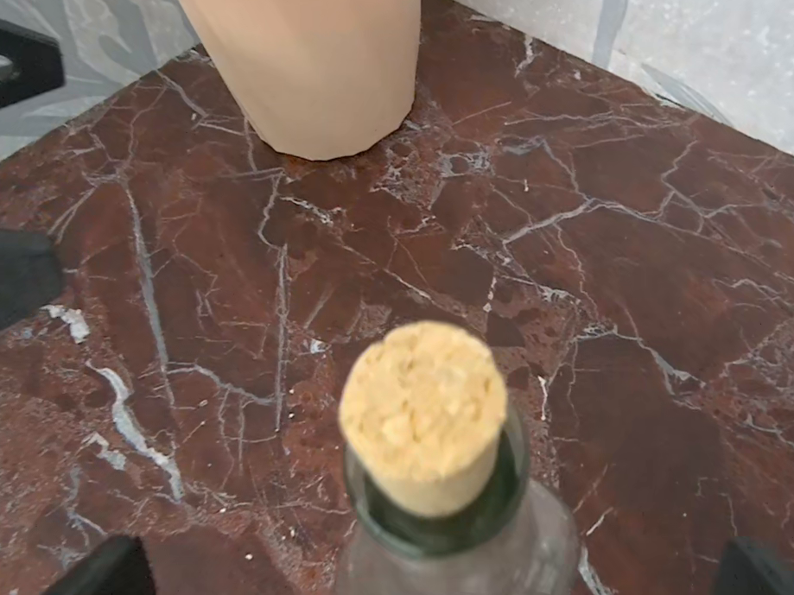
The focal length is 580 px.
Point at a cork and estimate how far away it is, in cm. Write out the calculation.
Location: (421, 414)
Edge pixels: (361, 463), (498, 372)
Size in pixels = √((498 - 361)² + (463 - 372)²) = 164 px
True size ≈ 2.2 cm
Depth = focal length × true size / size in pixels = 580 × 2.2 / 164 = 7.8 cm
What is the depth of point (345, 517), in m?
0.34
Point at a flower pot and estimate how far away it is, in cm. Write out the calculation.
Location: (305, 22)
Edge pixels: (182, 5), (419, 26)
Size in pixels = √((419 - 182)² + (26 - 5)²) = 238 px
True size ≈ 17.2 cm
Depth = focal length × true size / size in pixels = 580 × 17.2 / 238 = 41.9 cm
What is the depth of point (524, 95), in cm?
54.4
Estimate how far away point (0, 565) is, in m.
0.34
